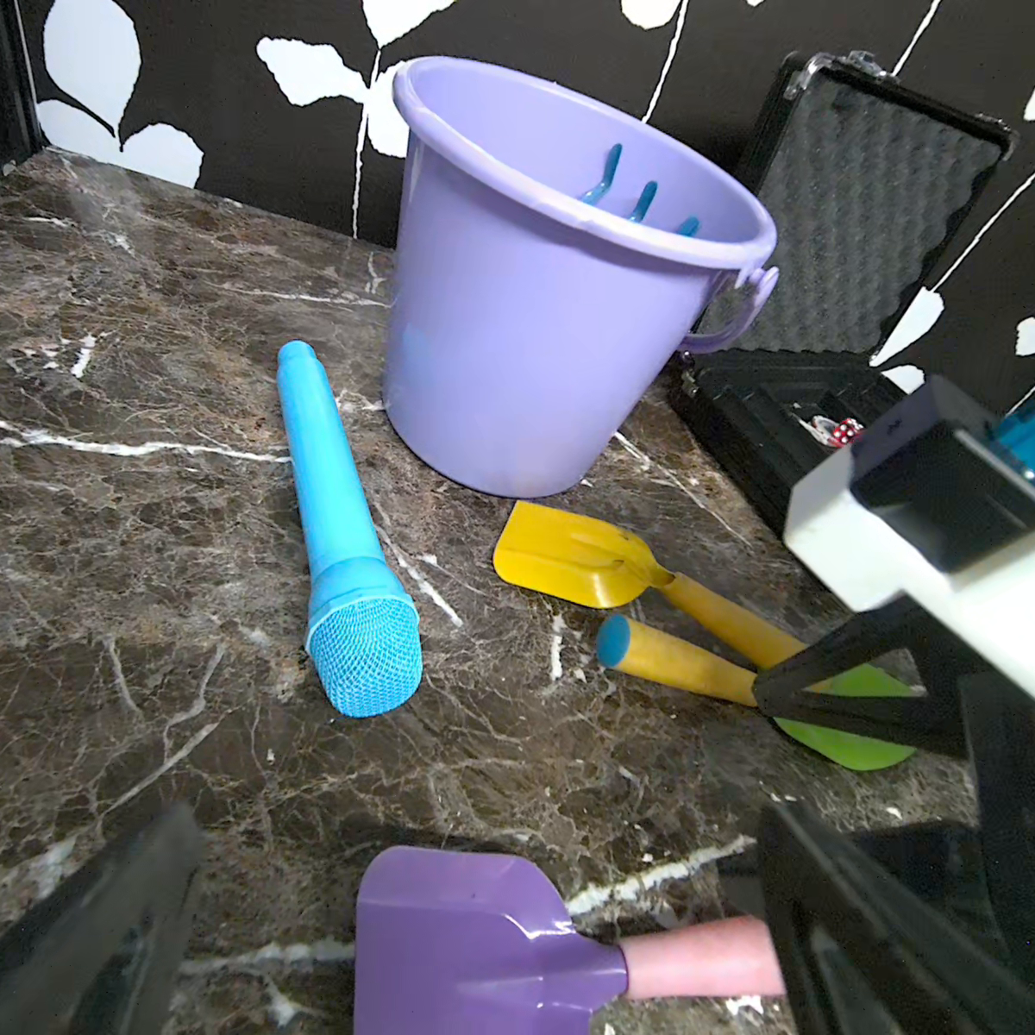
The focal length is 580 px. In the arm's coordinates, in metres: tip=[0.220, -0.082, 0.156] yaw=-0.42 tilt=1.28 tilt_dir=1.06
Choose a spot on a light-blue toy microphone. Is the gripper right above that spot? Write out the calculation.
Light-blue toy microphone: pixel (364, 616)
Spot straight below the gripper: (348, 981)
Gap right in the picture: about -0.015 m (measured parallel to the ground, though from here the point appears right of the landing spot)
Gap up in the picture: about 0.105 m
Picture right, in the arm's axes = (cos(yaw), sin(yaw)) = (cos(-0.42), sin(-0.42)) = (0.913, -0.408)
Picture up, in the arm's axes = (-sin(yaw), cos(yaw)) = (0.408, 0.913)
Move = gap right * picture right + gap up * picture up = -0.015 * (0.913, -0.408) + 0.105 * (0.408, 0.913) = (0.029, 0.102) m
New position = tip + move = (0.220, -0.082) + (0.029, 0.102) = (0.249, 0.020) m
Length of the move = sqrt(0.029^2 + 0.102^2) = 0.106 m
Lined up (within 0.02 m)? 0.106 >= 0.02, so no
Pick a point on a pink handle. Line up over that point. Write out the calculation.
Pink handle: pixel (709, 957)
Spot straight below the gripper: (348, 981)
Gap right in the picture: about 0.131 m
Gap up in the picture: about 0.010 m
Picture right, in the arm's axes = (cos(yaw), sin(yaw)) = (cos(-0.42), sin(-0.42)) = (0.913, -0.408)
Picture up, in the arm's axes = (-sin(yaw), cos(yaw)) = (0.408, 0.913)
Move = gap right * picture right + gap up * picture up = 0.131 * (0.913, -0.408) + 0.010 * (0.408, 0.913) = (0.124, -0.044) m
New position = tip + move = (0.220, -0.082) + (0.124, -0.044) = (0.344, -0.126) m
Length of the move = sqrt(0.124^2 + (-0.044)^2) = 0.132 m
Lined up before moving (within 0.02 m)? 0.132 >= 0.02, so no
